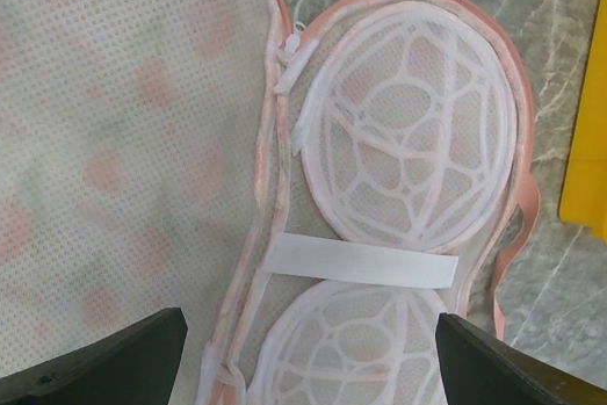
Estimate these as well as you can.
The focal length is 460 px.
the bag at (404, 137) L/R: Right.
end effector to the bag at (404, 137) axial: 171 millimeters.
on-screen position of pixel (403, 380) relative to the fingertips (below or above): Below.
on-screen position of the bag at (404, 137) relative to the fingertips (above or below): Above.
